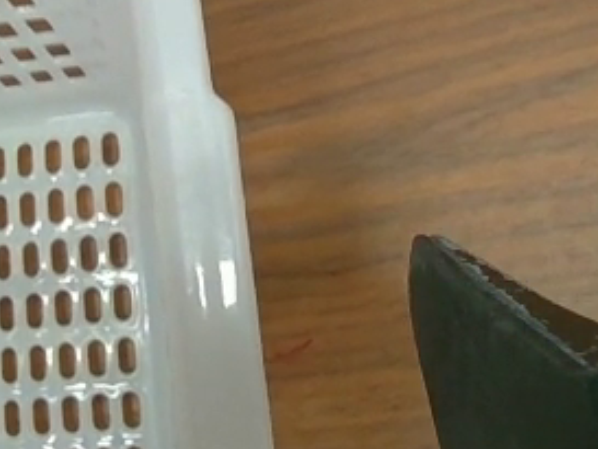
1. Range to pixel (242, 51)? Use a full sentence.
Along the camera's viewing axis, pixel (242, 51) is 10.5 inches out.
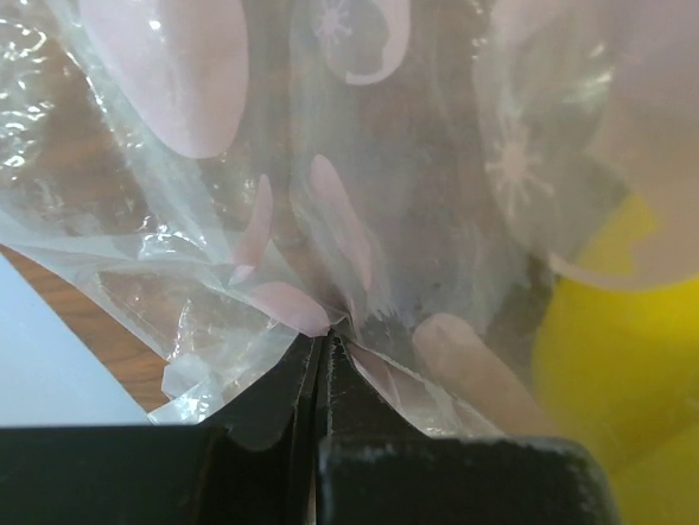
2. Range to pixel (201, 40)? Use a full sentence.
Along the camera's viewing axis, pixel (201, 40) is 4.4 inches out.
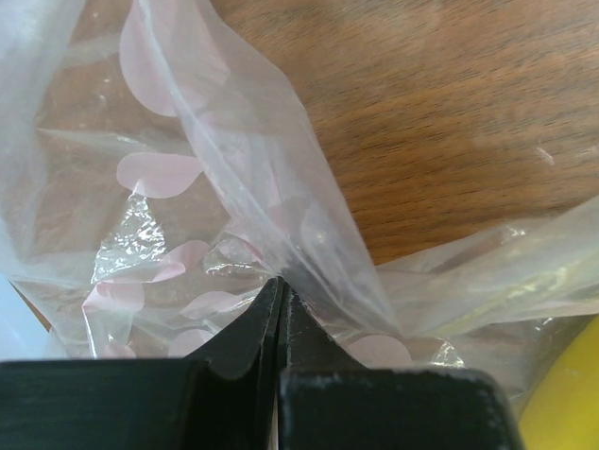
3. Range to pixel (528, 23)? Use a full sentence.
Along the camera's viewing axis, pixel (528, 23) is 3.3 inches out.
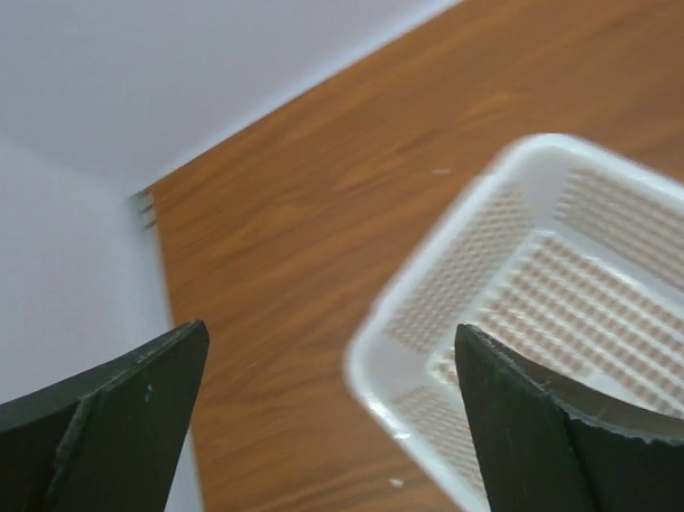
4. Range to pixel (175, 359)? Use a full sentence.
Along the camera's viewing axis, pixel (175, 359) is 4.6 inches out.
